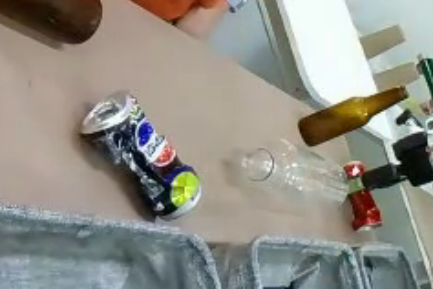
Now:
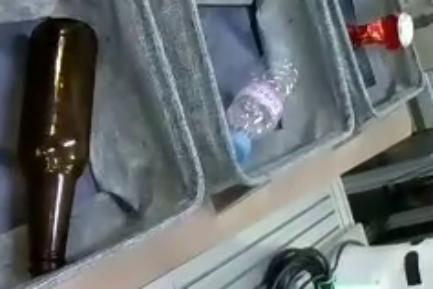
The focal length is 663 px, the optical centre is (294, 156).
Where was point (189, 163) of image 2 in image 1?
out of view
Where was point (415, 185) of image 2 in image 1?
out of view
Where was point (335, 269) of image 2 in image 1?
out of view
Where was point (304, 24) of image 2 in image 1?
out of view
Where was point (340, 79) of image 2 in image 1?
out of view
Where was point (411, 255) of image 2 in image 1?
out of view
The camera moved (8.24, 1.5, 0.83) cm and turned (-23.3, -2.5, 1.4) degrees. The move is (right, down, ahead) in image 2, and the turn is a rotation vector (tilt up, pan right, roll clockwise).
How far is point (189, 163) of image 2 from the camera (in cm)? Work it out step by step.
Match in image 1: out of view, so can't triangulate
Depth by eye ≈ 53.8 cm
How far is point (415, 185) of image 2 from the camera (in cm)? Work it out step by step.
Match in image 1: out of view, so can't triangulate
Depth by eye ≈ 271.6 cm
